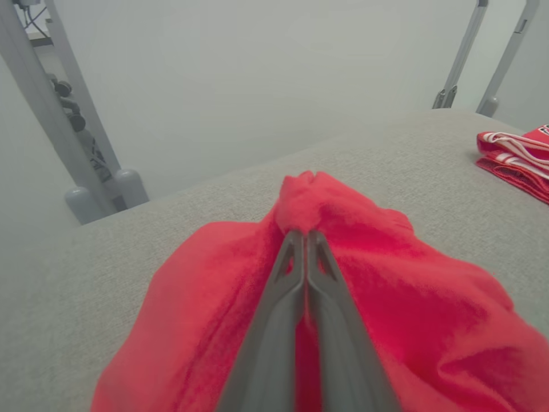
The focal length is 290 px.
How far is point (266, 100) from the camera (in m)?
0.570
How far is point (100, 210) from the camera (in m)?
0.484
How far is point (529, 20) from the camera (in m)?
0.742
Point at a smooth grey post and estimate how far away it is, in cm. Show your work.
Location: (49, 116)
Endpoints: (33, 111), (58, 98)
Span in the image = √((58 − 33)² + (111 − 98)²) = 28 px
Actual span ≈ 3.4 cm
Distance = focal length × actual span / span in the image = 290 × 3.4 / 28 = 35.2 cm
